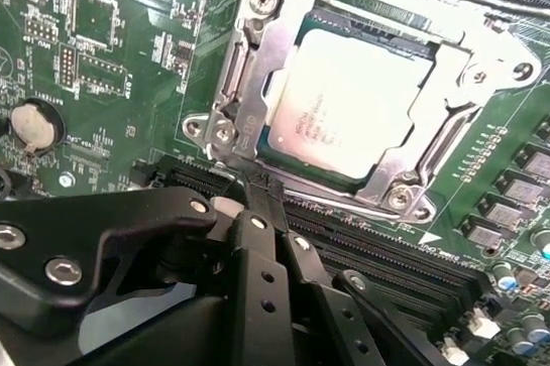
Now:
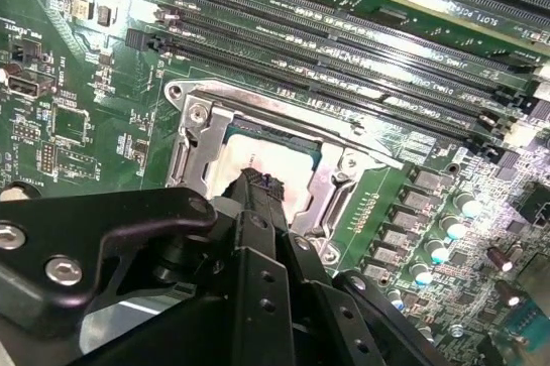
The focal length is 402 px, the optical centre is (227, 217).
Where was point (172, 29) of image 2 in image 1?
out of view
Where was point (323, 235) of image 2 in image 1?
[418, 182]
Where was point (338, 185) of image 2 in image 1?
[452, 111]
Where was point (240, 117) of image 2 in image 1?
[323, 4]
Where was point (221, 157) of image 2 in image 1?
[291, 65]
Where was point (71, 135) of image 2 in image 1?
[95, 35]
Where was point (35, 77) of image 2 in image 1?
out of view
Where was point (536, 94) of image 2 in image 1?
out of view
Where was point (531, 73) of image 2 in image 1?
out of view
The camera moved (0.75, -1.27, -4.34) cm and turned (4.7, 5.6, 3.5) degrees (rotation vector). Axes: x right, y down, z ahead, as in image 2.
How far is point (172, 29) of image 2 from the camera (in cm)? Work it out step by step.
Match in image 1: out of view, so can't triangulate
Depth ≈ 15.7 cm
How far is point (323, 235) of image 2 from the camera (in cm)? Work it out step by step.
Match in image 1: (418, 182)
Lens distortion: small
Without the rotation = (418, 182) rotated by (-4.7, -5.6, -3.5) degrees = (370, 206)
Shift in x = 370 − 323 = 47 px
Pixels from centre = 370 − 227 = 143 px
Depth = (focal length × move right − pixels from centre × move ahead) / shift = (402 × 0.75 − 143 × (-4.34)) / 47 = (301.5 − (-620.62)) / 47 = 922.12 / 47 = 19.6 cm
